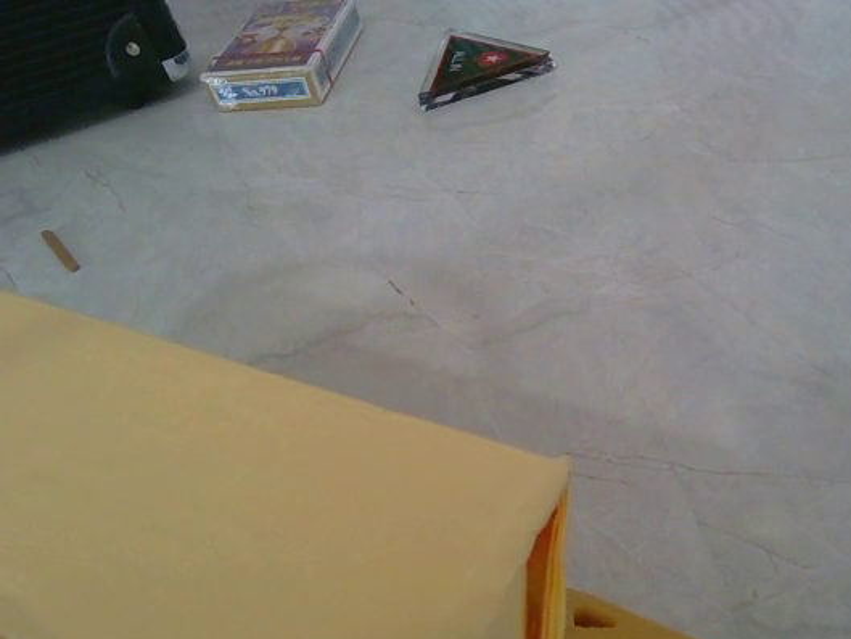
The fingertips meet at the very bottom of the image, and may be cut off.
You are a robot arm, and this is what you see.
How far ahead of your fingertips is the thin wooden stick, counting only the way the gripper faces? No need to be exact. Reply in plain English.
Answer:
The axial distance from the jaws to the thin wooden stick is 8 in.
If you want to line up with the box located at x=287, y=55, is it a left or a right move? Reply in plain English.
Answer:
The box located at x=287, y=55 lies to the gripper's left.
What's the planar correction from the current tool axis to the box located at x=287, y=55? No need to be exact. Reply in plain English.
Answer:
The in-plane displacement from the gripper axis to the box located at x=287, y=55 amounts to 5 in left and 3 in up.
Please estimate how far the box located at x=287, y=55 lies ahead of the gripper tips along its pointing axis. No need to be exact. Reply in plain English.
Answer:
To be level with the box located at x=287, y=55, the gripper must still advance 11 in.
